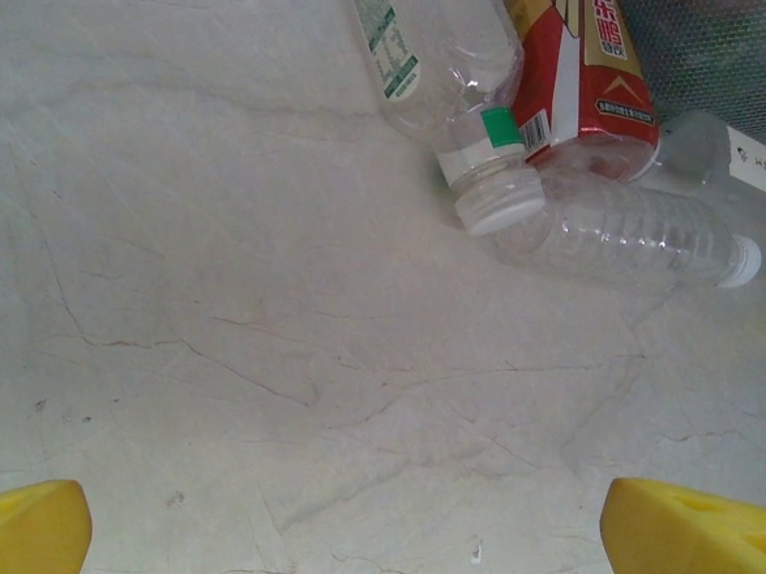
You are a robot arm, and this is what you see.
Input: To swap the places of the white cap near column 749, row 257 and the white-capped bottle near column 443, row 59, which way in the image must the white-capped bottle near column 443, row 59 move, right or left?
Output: right
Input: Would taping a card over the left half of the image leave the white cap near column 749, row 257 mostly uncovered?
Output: yes
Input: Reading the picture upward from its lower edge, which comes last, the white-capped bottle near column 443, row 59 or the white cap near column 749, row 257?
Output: the white-capped bottle
